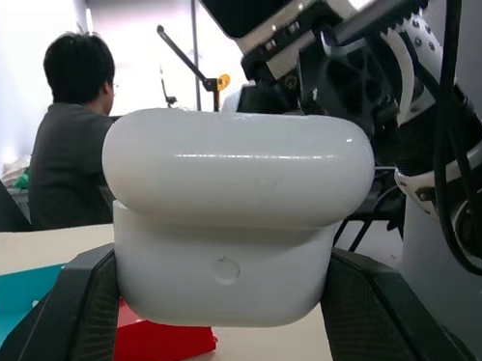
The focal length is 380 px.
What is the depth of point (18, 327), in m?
0.066
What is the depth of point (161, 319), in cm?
9.2
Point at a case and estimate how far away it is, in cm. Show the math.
Pixel: (236, 217)
Edge pixels: (113, 214), (335, 224)
Size in pixels = sqrt((335 - 113)^2 + (224 - 214)^2) = 222 px
True size: about 4.9 cm
Depth = focal length * true size / size in pixels = 380 * 4.9 / 222 = 8.4 cm
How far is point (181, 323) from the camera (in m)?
0.092
